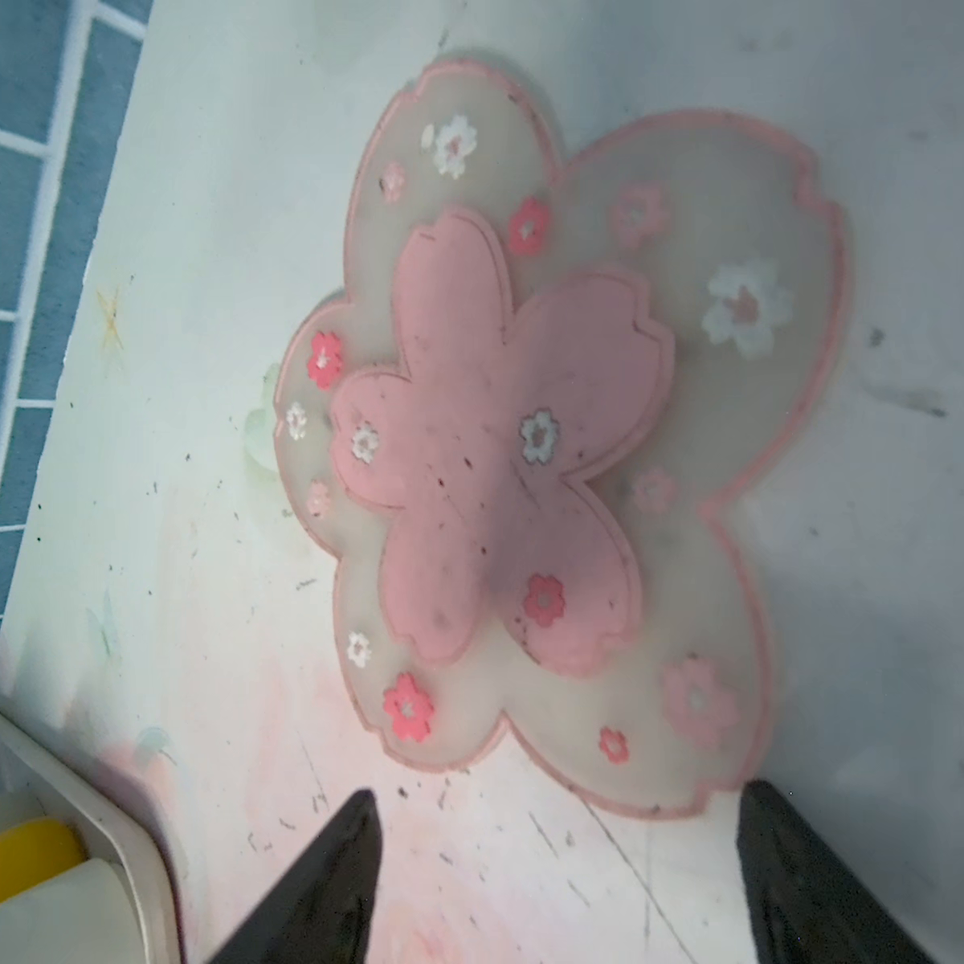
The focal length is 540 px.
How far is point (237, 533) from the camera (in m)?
0.197
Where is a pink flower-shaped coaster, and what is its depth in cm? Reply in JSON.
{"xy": [565, 363], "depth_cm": 11.1}
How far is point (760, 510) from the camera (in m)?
0.092
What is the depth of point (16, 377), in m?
0.326
